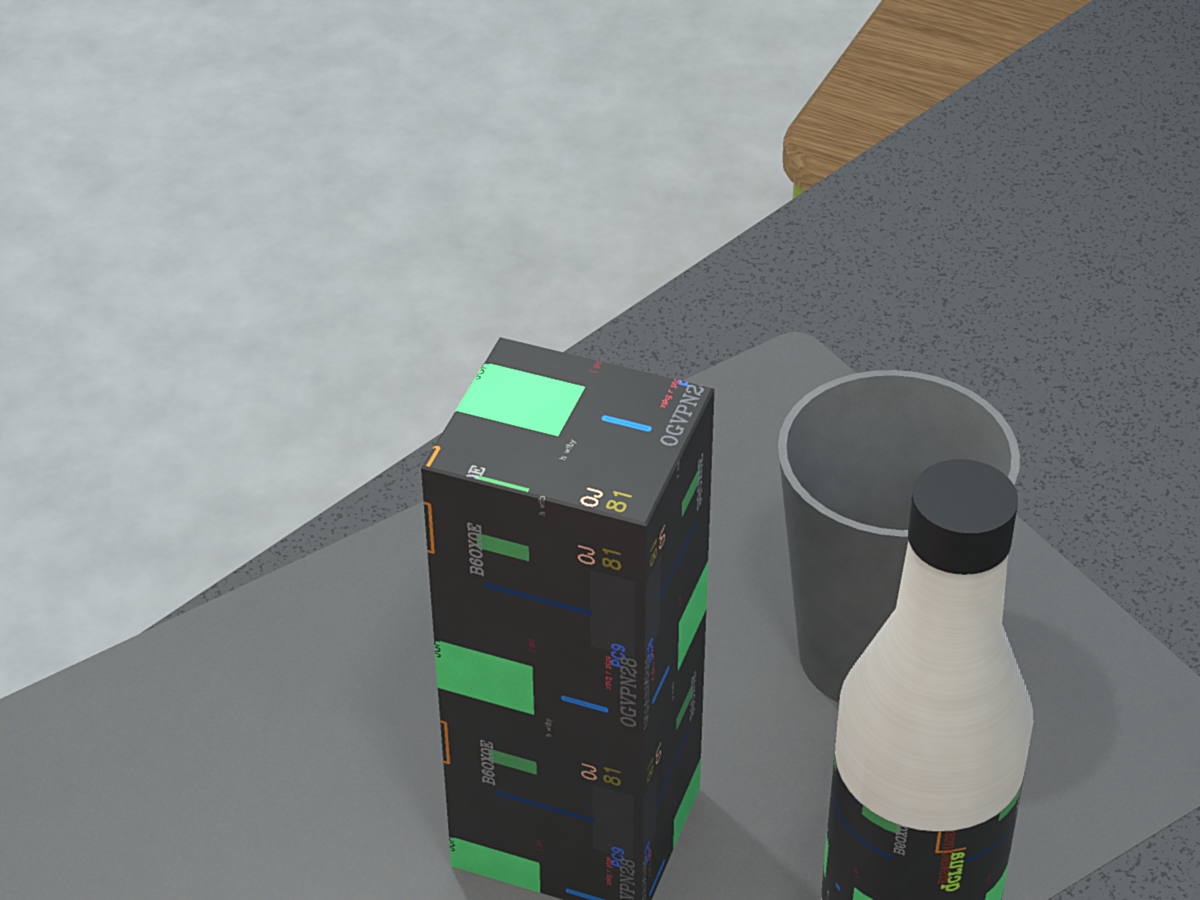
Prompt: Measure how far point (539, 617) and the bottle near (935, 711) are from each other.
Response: 13.0 centimeters.

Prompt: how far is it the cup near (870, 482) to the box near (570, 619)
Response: 21.1 centimeters.

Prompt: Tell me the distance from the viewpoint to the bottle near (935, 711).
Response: 73.9 centimeters.

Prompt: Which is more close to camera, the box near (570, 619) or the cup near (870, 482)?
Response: The box.

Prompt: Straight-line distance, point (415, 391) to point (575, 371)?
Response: 146.4 centimeters.

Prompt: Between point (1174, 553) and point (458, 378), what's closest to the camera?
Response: Point (1174, 553).

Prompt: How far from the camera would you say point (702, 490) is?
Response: 80.3 centimeters.

